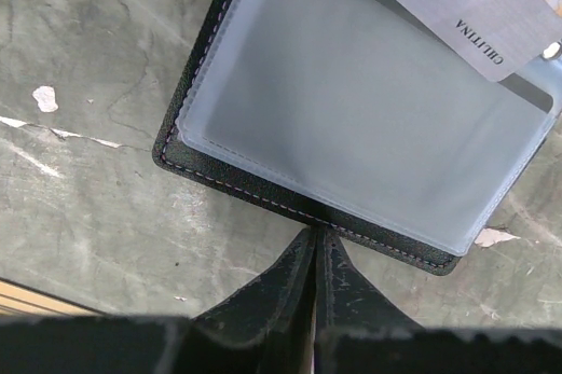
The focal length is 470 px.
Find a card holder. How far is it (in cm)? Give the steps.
Pixel: (336, 120)
Edge pixels: (202, 31), (524, 166)
Span in the image = √((524 − 202)² + (166 − 31)²) = 349 px
Physical span ≈ 9.7 cm
Depth = focal length × physical span / span in the image = 470 × 9.7 / 349 = 13.1 cm
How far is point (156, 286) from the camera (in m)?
0.15
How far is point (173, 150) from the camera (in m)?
0.13
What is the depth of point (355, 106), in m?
0.12
